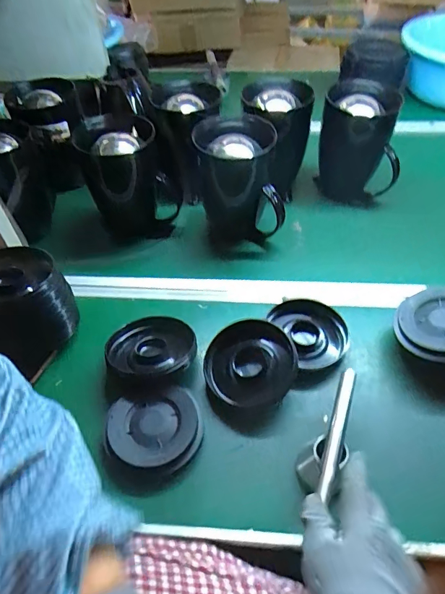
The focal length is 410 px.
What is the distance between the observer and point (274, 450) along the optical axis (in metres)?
0.51

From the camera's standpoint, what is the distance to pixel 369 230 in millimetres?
797

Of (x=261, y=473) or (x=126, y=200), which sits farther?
(x=126, y=200)

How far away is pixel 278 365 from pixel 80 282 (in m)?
0.36

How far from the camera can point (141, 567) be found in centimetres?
37.2

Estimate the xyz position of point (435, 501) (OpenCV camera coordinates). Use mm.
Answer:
(255, 244, 491)

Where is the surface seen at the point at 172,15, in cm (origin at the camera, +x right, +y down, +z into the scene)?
(-16.8, -94.0, 137.4)

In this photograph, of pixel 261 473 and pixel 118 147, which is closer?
pixel 261 473

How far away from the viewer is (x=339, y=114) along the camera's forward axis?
749 mm

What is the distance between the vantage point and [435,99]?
108.0cm

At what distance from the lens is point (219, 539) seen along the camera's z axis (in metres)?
0.44

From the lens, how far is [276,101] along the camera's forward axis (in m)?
0.77

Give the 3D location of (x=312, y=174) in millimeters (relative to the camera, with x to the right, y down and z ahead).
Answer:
(189, -258, 865)

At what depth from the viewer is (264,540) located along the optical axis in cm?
44.4

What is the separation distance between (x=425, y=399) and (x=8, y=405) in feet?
1.62

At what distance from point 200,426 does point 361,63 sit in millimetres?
994

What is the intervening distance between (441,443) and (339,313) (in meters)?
0.22

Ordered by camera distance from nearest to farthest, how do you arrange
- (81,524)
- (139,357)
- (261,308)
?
(81,524) < (139,357) < (261,308)

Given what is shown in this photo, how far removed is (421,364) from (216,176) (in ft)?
1.31

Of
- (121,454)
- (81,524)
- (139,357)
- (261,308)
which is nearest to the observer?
(81,524)

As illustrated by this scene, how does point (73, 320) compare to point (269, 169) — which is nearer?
point (73, 320)

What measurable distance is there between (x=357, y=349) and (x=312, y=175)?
1.395ft

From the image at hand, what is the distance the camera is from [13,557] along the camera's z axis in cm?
26.5
